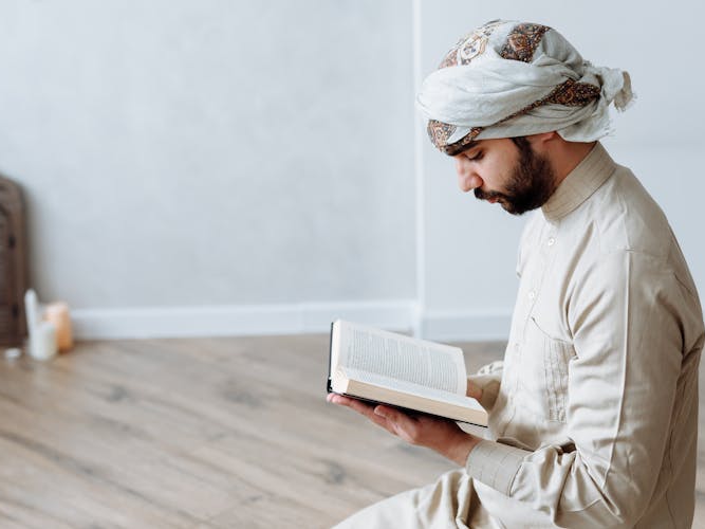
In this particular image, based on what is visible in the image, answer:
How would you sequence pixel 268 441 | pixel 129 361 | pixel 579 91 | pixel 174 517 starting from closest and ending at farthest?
pixel 579 91, pixel 174 517, pixel 268 441, pixel 129 361

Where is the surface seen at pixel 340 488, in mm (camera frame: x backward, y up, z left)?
(-2545, -592, 31)

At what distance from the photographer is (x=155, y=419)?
2.98 meters

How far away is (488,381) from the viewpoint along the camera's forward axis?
164 cm

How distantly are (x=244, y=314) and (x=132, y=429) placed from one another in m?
0.96

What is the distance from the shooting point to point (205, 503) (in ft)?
8.07

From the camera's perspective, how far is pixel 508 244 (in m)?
3.61

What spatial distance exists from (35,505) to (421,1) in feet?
6.85

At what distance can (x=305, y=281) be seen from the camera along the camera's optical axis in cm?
382

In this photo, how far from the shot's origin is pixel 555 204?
140cm

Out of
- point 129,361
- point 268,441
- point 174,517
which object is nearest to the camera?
point 174,517

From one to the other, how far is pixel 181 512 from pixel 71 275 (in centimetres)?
162

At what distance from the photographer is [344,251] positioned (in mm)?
3797

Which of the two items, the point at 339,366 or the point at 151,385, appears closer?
the point at 339,366

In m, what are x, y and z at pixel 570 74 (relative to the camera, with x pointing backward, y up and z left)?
(-1.34, 0.26, -0.30)

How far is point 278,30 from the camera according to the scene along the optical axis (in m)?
3.57

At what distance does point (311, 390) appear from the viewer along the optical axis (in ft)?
10.5

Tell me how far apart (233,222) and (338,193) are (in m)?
0.43

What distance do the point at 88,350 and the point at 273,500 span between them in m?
1.43

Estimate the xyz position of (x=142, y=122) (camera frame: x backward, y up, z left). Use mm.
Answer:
(-3638, 540, 799)

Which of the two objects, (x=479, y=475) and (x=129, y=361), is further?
(x=129, y=361)

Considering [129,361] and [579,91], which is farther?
[129,361]

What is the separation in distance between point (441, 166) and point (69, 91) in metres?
1.42
